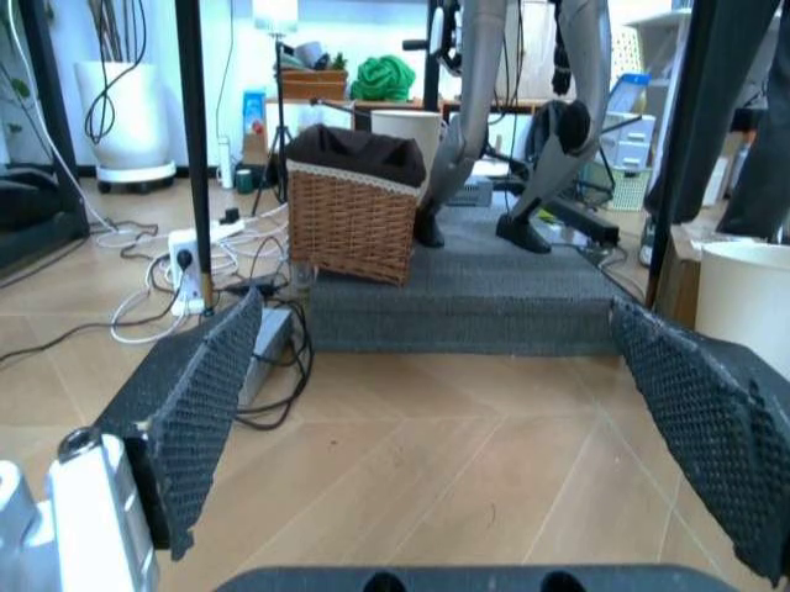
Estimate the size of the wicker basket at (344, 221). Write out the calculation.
Actual size ≈ 28.8 cm
Edges: (288, 210), (412, 236)
Apparent size = √((412 - 288)² + (236 - 210)²) = 127 px
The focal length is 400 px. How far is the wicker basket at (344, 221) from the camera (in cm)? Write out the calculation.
Depth = focal length × actual size / apparent size = 400 × 28.8 / 127 = 90.7 cm
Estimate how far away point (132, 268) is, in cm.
131.3
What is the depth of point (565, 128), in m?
1.036
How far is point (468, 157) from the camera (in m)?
1.004
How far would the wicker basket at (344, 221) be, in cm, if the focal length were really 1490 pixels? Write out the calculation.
Depth = focal length × actual size / apparent size = 1490 × 28.8 / 127 = 337.9 cm
